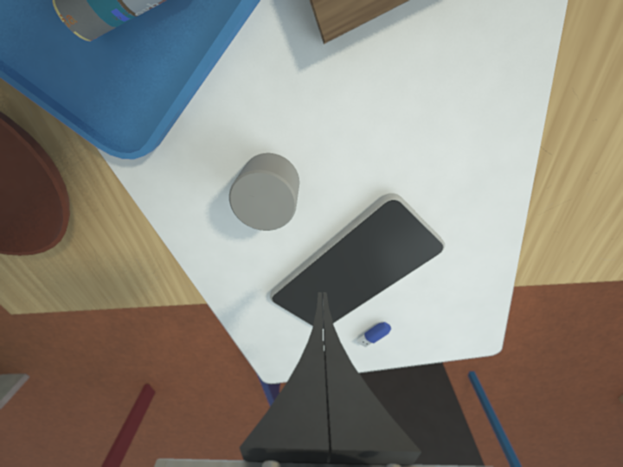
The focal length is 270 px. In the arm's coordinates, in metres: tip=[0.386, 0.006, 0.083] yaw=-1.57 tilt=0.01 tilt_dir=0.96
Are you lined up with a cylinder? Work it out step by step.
Cylinder: at (266, 192)
Going straight down, the gripper lands at: (321, 231)
Offset right in the picture ≈ -0.034 m
Offset up in the picture ≈ 0.049 m
Picture right, in the arm's axes = (cos(yaw), sin(yaw)) = (cos(-1.57), sin(-1.57)) = (0.001, -1.000)
Picture up, in the arm's axes = (-sin(yaw), cos(yaw)) = (1.000, 0.001)
Move = offset right * picture right + offset up * picture up = -0.034 * (0.001, -1.000) + 0.049 * (1.000, 0.001) = (0.049, 0.034) m
New position = tip + move = (0.386, 0.006) + (0.049, 0.034) = (0.435, 0.040) m
Distance to move = sqrt(0.049^2 + 0.034^2) = 0.060 m
Lined up (within 0.02 m)? 0.060 >= 0.02, so no
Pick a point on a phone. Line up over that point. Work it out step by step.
Phone: at (360, 261)
Going straight down, the gripper lands at: (321, 231)
Offset right in the picture ≈ 0.033 m
Offset up in the picture ≈ -0.022 m
Picture right, in the arm's axes = (cos(yaw), sin(yaw)) = (cos(-1.57), sin(-1.57)) = (0.001, -1.000)
Picture up, in the arm's axes = (-sin(yaw), cos(yaw)) = (1.000, 0.001)
Move = offset right * picture right + offset up * picture up = 0.033 * (0.001, -1.000) + (-0.022) * (1.000, 0.001) = (-0.022, -0.033) m
New position = tip + move = (0.386, 0.006) + (-0.022, -0.033) = (0.364, -0.027) m
Distance to move = sqrt((-0.022)^2 + (-0.033)^2) = 0.040 m
Lined up to begin with (within 0.02 m)? 0.040 >= 0.02, so no
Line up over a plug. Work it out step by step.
Plug: at (375, 334)
Going straight down, the gripper lands at: (321, 231)
Offset right in the picture ≈ 0.059 m
Offset up in the picture ≈ -0.114 m
Picture right, in the arm's axes = (cos(yaw), sin(yaw)) = (cos(-1.57), sin(-1.57)) = (0.001, -1.000)
Picture up, in the arm's axes = (-sin(yaw), cos(yaw)) = (1.000, 0.001)
Move = offset right * picture right + offset up * picture up = 0.059 * (0.001, -1.000) + (-0.114) * (1.000, 0.001) = (-0.114, -0.059) m
New position = tip + move = (0.386, 0.006) + (-0.114, -0.059) = (0.272, -0.053) m
Distance to move = sqrt((-0.114)^2 + (-0.059)^2) = 0.128 m
Lined up to begin with (within 0.02 m)? 0.128 >= 0.02, so no
